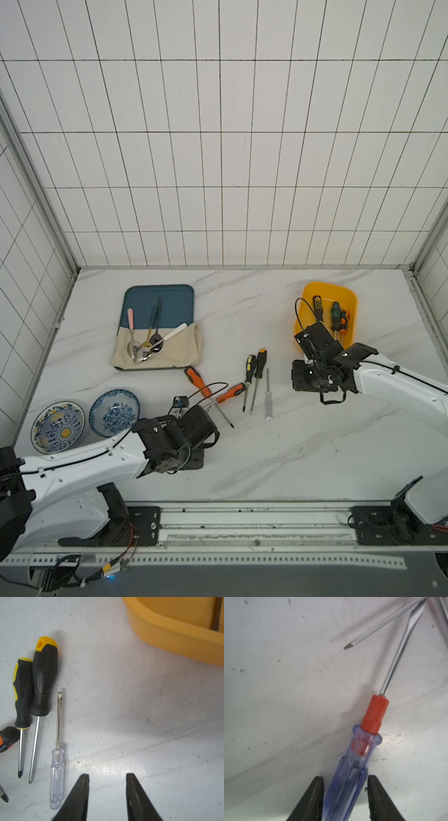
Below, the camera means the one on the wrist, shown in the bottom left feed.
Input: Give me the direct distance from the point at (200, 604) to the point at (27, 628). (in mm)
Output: 207 millimetres.
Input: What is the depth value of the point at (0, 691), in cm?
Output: 17.6 centimetres.
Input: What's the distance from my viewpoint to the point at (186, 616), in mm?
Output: 134 millimetres.
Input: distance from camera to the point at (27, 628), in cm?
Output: 16.3 centimetres.
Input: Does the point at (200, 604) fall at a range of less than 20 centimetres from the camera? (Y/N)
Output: Y.
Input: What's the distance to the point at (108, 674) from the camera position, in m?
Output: 0.152 metres.
